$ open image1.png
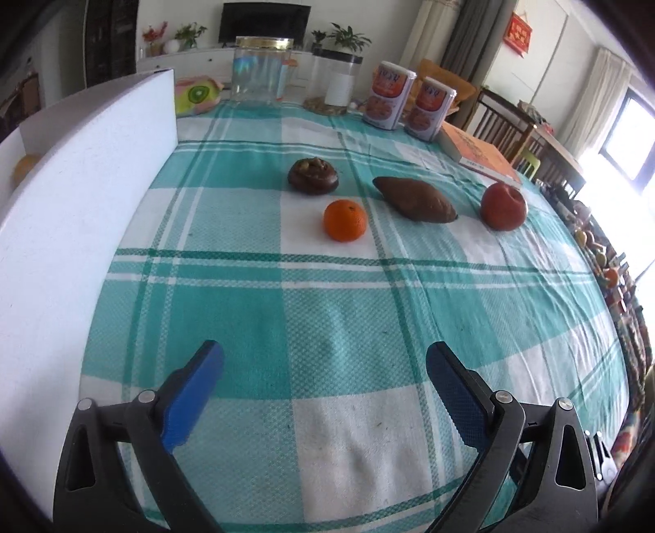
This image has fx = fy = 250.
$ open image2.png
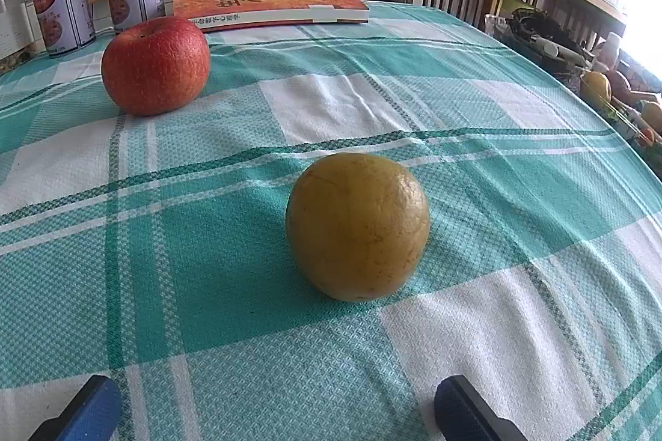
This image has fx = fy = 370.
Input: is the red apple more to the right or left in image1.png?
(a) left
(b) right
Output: b
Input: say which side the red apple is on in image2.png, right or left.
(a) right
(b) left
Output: b
